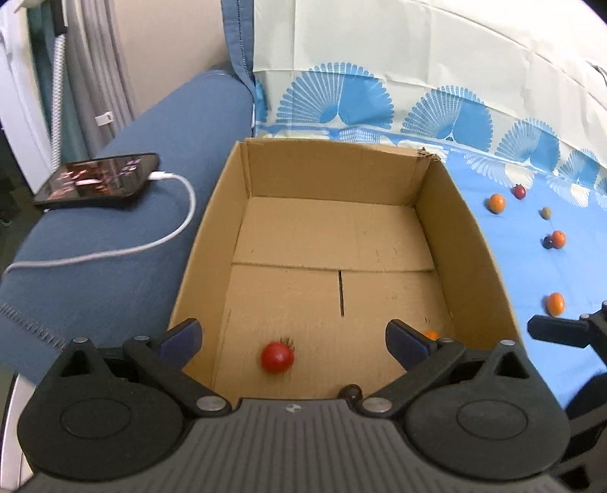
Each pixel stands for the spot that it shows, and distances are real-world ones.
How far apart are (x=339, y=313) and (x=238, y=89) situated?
483 millimetres

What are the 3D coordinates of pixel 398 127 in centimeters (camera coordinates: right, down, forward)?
(24.0, -29.7, 58.8)

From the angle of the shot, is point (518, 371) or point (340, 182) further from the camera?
point (340, 182)

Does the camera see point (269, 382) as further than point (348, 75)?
No

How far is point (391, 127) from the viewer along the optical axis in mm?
591

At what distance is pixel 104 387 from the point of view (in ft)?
0.188

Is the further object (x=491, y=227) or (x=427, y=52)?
(x=427, y=52)

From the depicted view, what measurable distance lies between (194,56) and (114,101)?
0.283 meters

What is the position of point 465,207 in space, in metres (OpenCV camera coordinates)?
(0.192, -0.052, 0.277)

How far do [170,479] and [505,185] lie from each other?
734 mm

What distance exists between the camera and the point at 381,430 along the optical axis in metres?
0.049

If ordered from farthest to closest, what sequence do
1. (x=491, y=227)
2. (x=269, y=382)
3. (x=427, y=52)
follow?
(x=427, y=52) → (x=491, y=227) → (x=269, y=382)

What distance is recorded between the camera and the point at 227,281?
1.048 feet

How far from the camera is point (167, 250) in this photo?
0.778 ft

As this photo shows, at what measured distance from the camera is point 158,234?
8.89 inches

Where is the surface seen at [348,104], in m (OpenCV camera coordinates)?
(0.117, -0.335, 0.569)

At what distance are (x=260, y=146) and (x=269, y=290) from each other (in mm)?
190

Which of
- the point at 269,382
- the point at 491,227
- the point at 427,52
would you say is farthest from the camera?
the point at 427,52

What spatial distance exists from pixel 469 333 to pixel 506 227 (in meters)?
0.320

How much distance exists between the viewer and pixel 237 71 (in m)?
0.521

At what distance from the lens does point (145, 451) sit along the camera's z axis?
40mm

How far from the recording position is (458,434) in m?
0.044

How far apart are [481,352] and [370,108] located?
24.33 inches
